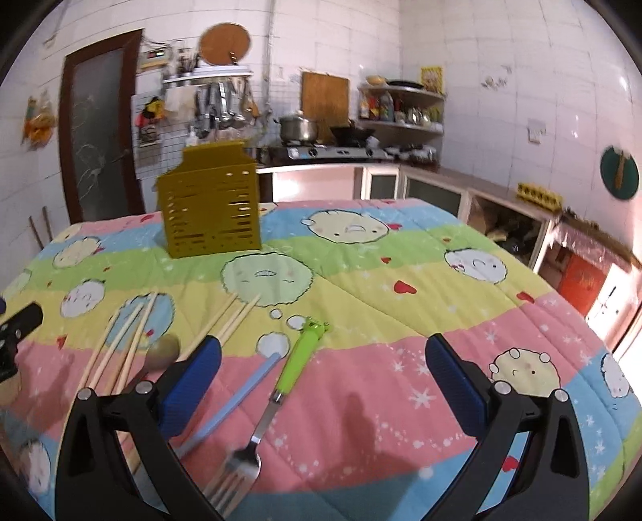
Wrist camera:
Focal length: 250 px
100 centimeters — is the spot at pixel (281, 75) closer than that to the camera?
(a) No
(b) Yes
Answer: (a)
